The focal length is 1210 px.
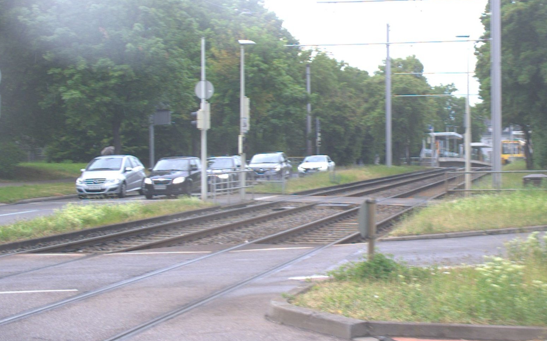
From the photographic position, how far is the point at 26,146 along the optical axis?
56.4 meters

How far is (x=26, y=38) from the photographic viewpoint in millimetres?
57990

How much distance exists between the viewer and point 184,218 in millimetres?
30520

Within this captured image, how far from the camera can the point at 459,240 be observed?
21461 millimetres

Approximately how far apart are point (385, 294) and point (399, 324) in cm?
191

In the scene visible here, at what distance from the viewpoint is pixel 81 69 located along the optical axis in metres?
54.0

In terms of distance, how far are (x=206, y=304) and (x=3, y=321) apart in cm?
221

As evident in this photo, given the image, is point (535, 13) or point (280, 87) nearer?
point (535, 13)

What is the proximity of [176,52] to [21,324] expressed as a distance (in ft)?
149

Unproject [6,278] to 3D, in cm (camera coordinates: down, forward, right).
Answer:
(140, 1581, -347)

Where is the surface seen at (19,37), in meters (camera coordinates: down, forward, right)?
(-6.35, 58.42, -12.18)

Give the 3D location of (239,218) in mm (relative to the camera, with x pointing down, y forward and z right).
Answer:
(1270, 32566, -922)

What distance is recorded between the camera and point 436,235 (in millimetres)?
21409

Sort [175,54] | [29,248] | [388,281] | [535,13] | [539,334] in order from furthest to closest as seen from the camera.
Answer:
[175,54]
[535,13]
[29,248]
[388,281]
[539,334]

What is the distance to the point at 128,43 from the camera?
183 ft

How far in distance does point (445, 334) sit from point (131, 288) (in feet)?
19.9

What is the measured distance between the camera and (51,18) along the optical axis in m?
54.2

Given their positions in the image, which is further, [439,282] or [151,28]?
[151,28]

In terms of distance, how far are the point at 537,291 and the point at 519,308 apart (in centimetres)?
23

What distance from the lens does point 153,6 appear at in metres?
56.7

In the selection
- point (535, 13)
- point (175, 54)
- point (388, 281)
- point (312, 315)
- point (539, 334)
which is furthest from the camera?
point (175, 54)

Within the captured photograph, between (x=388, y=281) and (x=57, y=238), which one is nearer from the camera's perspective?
(x=388, y=281)

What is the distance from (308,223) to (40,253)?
37.7 ft
